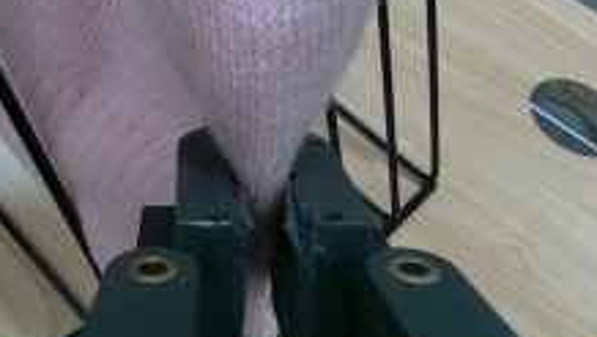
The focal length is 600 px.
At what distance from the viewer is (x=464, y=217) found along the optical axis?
0.288 m

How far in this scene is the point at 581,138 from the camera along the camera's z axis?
0.332 metres

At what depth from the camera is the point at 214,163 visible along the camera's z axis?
0.094 m

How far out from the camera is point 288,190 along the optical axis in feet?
0.298

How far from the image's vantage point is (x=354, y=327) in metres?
0.079

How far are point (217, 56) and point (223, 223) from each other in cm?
2.2

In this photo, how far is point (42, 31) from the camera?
115 millimetres

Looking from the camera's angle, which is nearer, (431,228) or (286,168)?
(286,168)

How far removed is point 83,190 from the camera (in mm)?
149

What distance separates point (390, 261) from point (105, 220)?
0.329ft

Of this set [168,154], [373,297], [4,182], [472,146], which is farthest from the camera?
[472,146]

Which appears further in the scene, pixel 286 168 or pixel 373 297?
pixel 286 168

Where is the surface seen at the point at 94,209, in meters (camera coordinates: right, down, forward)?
(-0.054, 0.011, 0.152)

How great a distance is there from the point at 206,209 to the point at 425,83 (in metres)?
0.263

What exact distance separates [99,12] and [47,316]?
15.8 cm

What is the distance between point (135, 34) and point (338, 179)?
0.148 feet

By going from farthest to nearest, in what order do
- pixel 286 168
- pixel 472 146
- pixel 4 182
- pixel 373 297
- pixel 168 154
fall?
pixel 472 146 → pixel 4 182 → pixel 168 154 → pixel 286 168 → pixel 373 297

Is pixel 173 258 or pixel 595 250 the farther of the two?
pixel 595 250

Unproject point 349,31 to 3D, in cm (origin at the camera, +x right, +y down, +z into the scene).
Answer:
(0.7, -1.8, 8.1)

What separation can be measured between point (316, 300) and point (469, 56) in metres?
0.289

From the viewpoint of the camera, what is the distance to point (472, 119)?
0.320 metres

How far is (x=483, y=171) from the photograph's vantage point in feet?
1.001

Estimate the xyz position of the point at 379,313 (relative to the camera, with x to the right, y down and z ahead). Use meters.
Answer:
(0.009, 0.016, 0.069)
